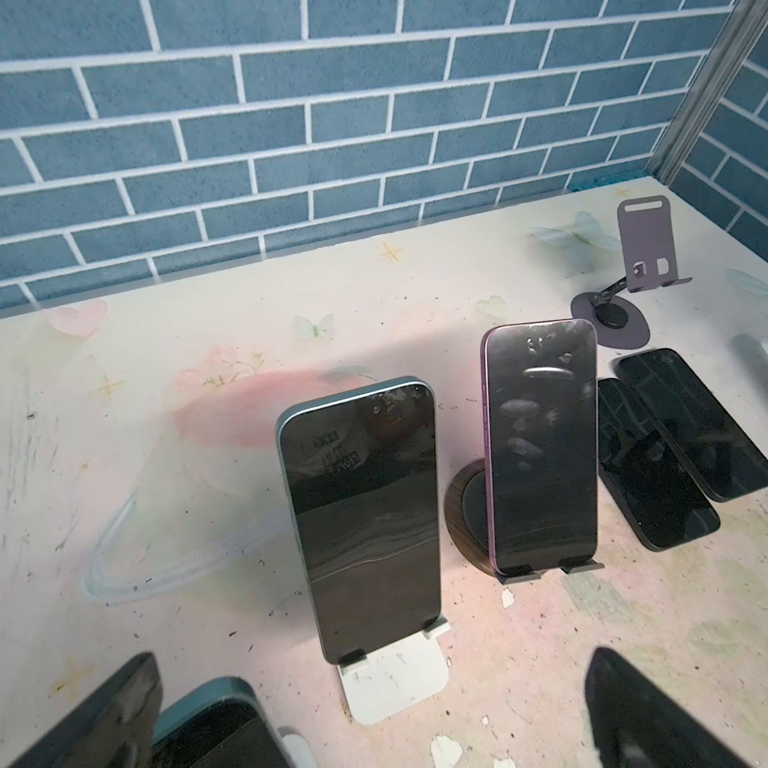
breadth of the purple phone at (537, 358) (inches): 3
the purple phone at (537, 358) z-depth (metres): 0.25
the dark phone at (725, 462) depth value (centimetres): 37
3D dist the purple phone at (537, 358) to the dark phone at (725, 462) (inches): 10
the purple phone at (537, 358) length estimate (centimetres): 14
